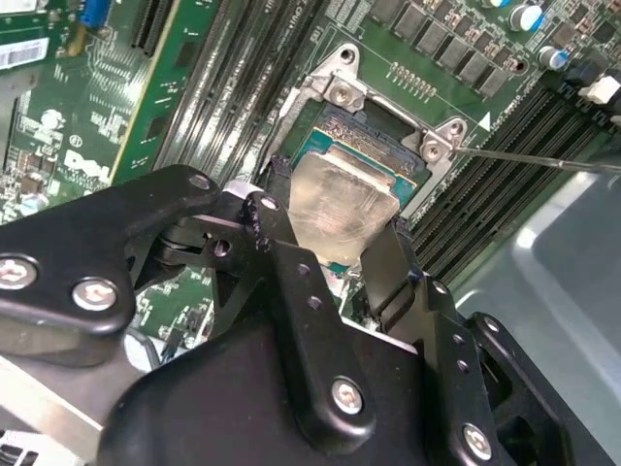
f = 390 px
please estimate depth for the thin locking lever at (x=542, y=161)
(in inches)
~4.8 inches.
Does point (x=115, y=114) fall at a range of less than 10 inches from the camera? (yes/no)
Yes.
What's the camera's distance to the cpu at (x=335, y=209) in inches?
~5.7 inches.
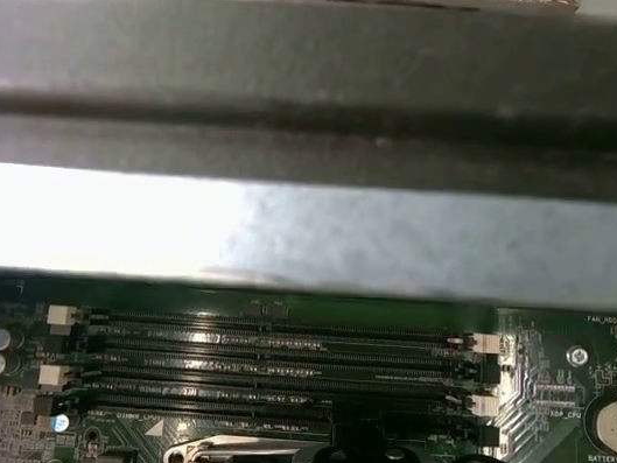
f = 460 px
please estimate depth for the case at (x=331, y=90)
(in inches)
~1.1 inches.
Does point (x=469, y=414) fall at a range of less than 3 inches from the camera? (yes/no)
No.
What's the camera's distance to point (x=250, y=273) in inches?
~1.1 inches.
